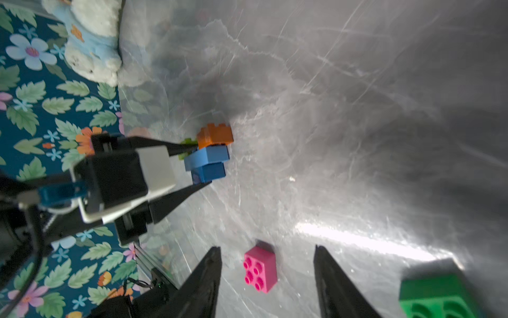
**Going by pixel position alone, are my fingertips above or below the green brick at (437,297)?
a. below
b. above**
b

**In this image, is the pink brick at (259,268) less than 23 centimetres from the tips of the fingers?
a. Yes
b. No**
a

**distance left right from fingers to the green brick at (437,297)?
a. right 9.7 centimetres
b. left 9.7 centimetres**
a

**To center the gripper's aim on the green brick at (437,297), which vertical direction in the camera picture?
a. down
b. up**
a

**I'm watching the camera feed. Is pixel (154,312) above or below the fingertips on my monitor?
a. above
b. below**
b

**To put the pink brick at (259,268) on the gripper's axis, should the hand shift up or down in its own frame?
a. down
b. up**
a

